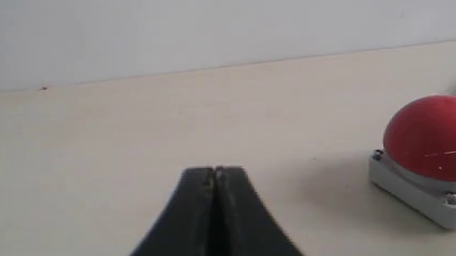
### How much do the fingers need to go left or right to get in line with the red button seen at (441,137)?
17.0 centimeters to the right

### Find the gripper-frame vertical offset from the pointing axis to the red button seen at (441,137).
12.0 centimeters down

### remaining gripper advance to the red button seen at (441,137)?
25.6 centimeters

